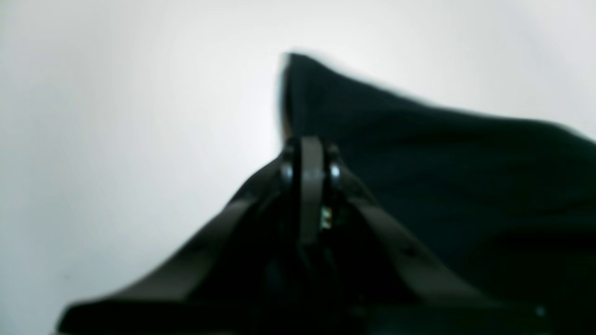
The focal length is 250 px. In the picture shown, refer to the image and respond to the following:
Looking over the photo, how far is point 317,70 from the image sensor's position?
6.65 inches

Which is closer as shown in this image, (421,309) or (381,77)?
(421,309)

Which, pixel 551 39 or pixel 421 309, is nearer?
pixel 421 309

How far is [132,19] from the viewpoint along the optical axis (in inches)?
6.56

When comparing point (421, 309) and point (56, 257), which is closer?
point (421, 309)

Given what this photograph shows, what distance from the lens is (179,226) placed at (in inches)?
5.67

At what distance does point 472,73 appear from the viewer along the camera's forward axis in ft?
0.564

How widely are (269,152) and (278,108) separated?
0.029 m

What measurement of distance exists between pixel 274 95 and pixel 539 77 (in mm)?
185

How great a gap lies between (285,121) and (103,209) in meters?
0.117

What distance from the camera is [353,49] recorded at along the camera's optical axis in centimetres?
17.0

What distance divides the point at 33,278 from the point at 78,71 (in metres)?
0.123

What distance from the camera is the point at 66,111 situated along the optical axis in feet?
0.495

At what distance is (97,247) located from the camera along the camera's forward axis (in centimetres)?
14.0

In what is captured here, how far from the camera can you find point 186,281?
0.051 metres

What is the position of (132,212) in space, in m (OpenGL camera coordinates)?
(-0.098, -0.024, -0.144)

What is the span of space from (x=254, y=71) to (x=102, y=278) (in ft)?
0.486

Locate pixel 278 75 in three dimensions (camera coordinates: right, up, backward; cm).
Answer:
(-1.6, 6.1, -16.4)

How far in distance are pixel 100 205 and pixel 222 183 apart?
0.070 metres

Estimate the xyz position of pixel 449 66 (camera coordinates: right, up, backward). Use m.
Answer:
(0.100, 0.071, -0.172)

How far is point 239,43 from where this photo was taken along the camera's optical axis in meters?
0.166
